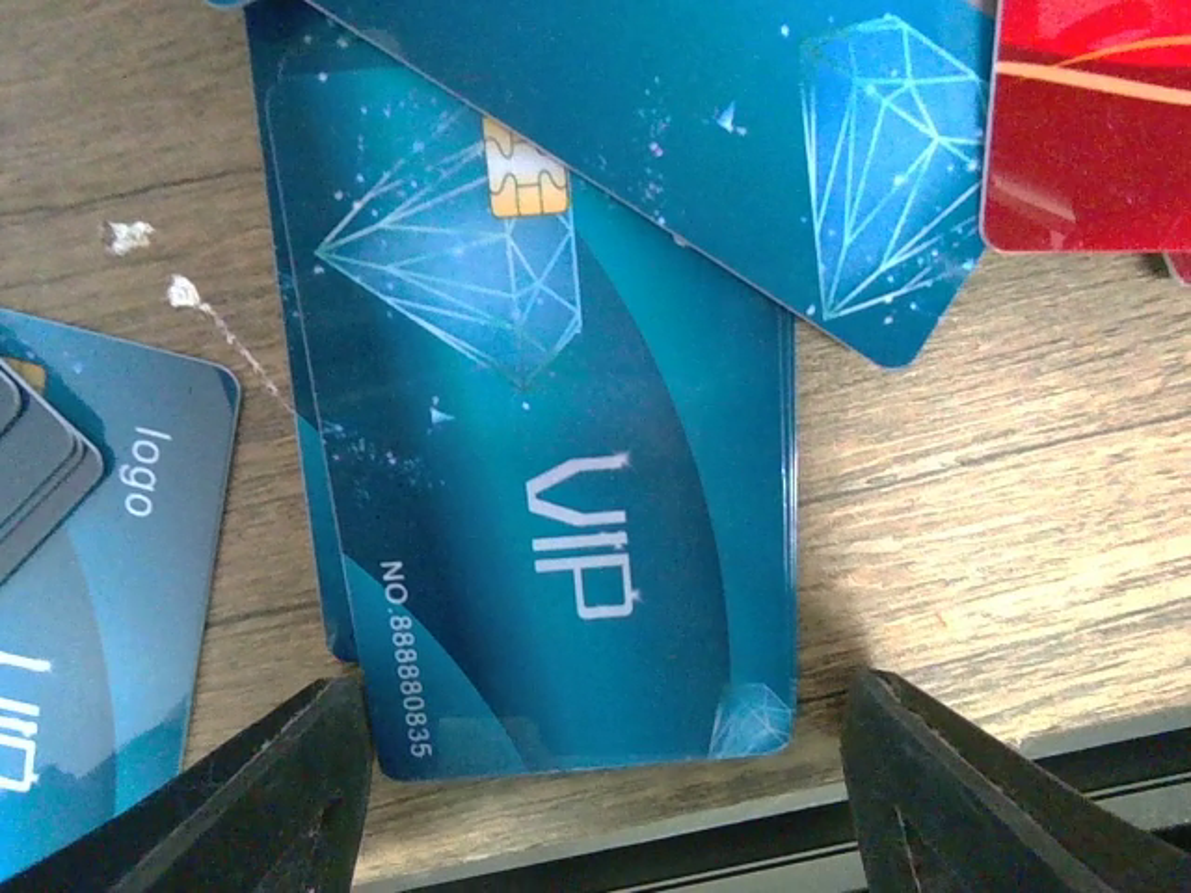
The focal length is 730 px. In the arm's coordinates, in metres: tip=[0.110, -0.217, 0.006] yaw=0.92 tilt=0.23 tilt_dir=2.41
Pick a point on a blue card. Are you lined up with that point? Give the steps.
Blue card: at (555, 399)
Spot straight below the gripper: (607, 718)
Offset right in the image ≈ -0.006 m
Offset up in the image ≈ 0.042 m
Image right, in the arm's axes = (cos(yaw), sin(yaw)) = (cos(0.92), sin(0.92)) = (0.606, 0.796)
Image up, in the arm's axes = (-sin(yaw), cos(yaw)) = (-0.796, 0.606)
Move = offset right * image right + offset up * image up = -0.006 * (0.606, 0.796) + 0.042 * (-0.796, 0.606) = (-0.037, 0.021) m
New position = tip + move = (0.110, -0.217) + (-0.037, 0.021) = (0.073, -0.196) m
Distance to move = sqrt((-0.037)^2 + 0.021^2) = 0.043 m
Lined up (within 0.02 m)? 0.043 >= 0.02, so no
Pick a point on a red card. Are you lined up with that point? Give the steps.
Red card: at (1089, 121)
Spot straight below the gripper: (607, 718)
Offset right in the image ≈ 0.052 m
Offset up in the image ≈ 0.071 m
Image right, in the arm's axes = (cos(yaw), sin(yaw)) = (cos(0.92), sin(0.92)) = (0.606, 0.796)
Image up, in the arm's axes = (-sin(yaw), cos(yaw)) = (-0.796, 0.606)
Move = offset right * image right + offset up * image up = 0.052 * (0.606, 0.796) + 0.071 * (-0.796, 0.606) = (-0.025, 0.084) m
New position = tip + move = (0.110, -0.217) + (-0.025, 0.084) = (0.085, -0.133) m
Distance to move = sqrt((-0.025)^2 + 0.084^2) = 0.088 m
Lined up (within 0.02 m)? 0.088 >= 0.02, so no
